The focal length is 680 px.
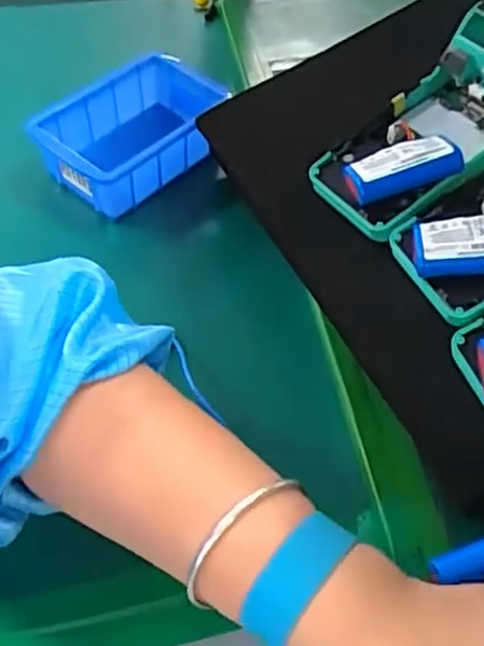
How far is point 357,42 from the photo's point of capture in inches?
20.82

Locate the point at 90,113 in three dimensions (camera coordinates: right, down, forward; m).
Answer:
(-0.127, -0.175, 0.560)

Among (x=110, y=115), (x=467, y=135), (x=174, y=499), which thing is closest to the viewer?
(x=174, y=499)

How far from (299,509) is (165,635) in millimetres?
132

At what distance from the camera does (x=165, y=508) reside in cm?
28.0

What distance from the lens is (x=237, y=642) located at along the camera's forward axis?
357mm

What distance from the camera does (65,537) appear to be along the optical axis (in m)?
0.39

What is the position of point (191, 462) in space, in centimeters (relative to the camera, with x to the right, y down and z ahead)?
(-2.2, 5.9, 28.9)

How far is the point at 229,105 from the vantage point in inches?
20.65

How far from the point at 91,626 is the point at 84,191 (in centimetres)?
32.2

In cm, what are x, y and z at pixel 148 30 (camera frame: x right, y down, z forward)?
(-10.1, -31.4, 72.1)

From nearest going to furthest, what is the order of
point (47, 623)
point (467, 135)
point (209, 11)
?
point (47, 623), point (467, 135), point (209, 11)

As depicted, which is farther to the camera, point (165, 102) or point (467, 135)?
point (165, 102)

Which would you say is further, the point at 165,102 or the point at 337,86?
the point at 165,102

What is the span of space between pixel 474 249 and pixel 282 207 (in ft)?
0.49

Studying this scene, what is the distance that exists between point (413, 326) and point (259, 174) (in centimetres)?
15.2

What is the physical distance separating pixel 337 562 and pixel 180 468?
0.07 meters

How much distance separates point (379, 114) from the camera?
46.1 cm

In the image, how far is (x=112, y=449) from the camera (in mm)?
286

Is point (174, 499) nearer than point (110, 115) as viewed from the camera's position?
Yes

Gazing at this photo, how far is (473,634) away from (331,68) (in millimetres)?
396

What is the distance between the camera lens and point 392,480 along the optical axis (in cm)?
40.5

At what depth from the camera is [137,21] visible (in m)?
0.72
